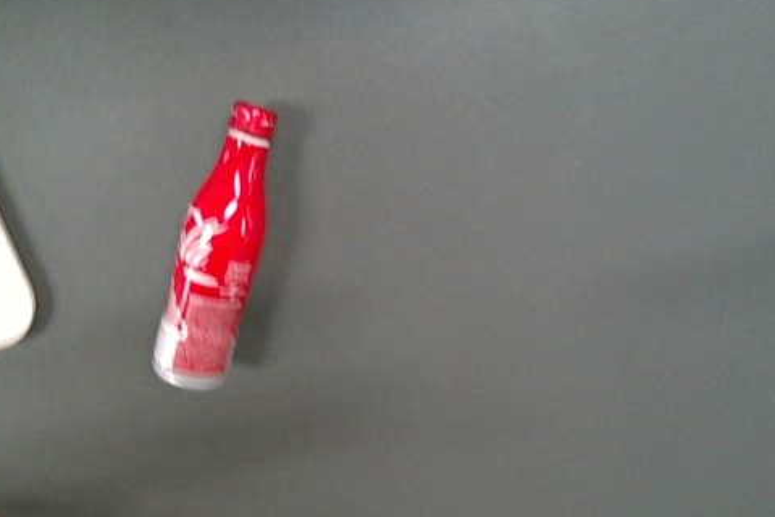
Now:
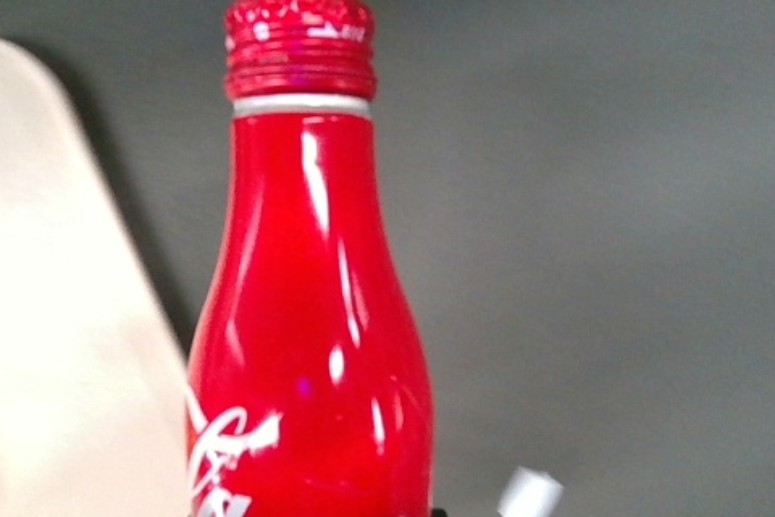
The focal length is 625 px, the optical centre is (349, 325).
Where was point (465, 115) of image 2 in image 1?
[166, 25]
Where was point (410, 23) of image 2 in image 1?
out of view
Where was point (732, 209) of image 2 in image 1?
[354, 105]
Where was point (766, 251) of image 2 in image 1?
[380, 137]
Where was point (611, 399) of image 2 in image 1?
[278, 237]
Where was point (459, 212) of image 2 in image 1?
[165, 92]
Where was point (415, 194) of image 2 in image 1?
[135, 78]
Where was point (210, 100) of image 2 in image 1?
out of view
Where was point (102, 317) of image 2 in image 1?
out of view
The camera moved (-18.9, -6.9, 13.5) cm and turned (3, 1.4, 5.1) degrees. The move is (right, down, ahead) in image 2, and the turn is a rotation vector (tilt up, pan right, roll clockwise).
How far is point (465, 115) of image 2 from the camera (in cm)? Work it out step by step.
Same point in image 1: (166, 25)
Lens distortion: small
Corrected for the turn = (166, 25) rotated by (-3, -1.4, -5.1) degrees = (129, 80)
Shift in x = 129 - 465 = -336 px
Pixels from centre = 129 - 349 = -220 px
Depth = (focal length * move right - pixels from centre * move ahead) / shift = (625 * (-18.9) - (-220) * 13.5) / (-336) = (-11812.5 - (-2970)) / (-336) = -8842.5 / (-336) = 26.3 cm
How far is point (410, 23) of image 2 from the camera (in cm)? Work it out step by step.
Same point in image 1: out of view, so can't triangulate
Depth by eye ~ 25.2 cm
